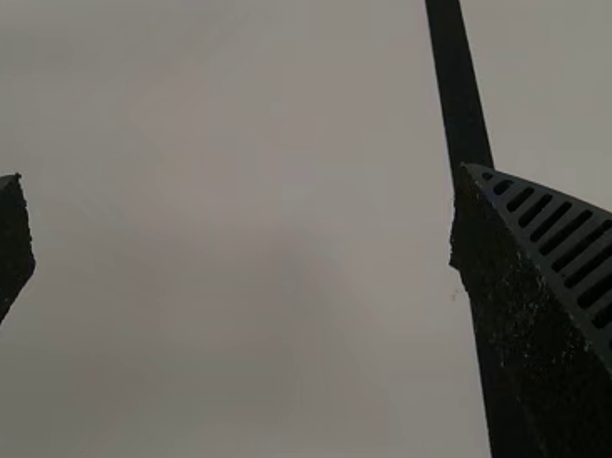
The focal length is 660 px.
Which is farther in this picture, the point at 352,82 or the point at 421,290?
the point at 352,82

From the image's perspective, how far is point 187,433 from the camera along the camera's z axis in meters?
0.282

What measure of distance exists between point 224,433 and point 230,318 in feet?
0.179

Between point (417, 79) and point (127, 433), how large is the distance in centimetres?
26.9

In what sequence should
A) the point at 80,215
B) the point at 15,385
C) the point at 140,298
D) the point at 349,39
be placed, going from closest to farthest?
the point at 15,385 → the point at 140,298 → the point at 80,215 → the point at 349,39

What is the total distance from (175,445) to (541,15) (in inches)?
14.56

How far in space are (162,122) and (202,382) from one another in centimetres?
16.5

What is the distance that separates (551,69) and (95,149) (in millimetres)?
290

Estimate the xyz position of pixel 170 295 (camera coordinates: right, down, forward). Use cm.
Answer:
(-6.6, 3.2, 32.0)

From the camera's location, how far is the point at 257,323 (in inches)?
12.29

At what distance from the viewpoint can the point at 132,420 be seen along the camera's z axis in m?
0.284

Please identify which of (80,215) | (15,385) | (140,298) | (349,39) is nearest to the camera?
(15,385)

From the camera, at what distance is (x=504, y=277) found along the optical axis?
104mm

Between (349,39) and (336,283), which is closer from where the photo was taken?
(336,283)

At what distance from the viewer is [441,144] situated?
38.2 centimetres

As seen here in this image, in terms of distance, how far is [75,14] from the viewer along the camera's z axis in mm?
443

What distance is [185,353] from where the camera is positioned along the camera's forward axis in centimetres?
30.3

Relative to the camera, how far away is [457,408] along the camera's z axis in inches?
11.47

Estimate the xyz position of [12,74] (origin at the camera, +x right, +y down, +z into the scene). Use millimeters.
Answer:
(-188, -99, 407)

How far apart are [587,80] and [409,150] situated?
136mm

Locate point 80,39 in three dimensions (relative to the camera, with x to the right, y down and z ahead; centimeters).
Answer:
(-15.1, -12.8, 42.8)

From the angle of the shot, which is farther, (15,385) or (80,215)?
(80,215)

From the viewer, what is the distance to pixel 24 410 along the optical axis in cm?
28.5
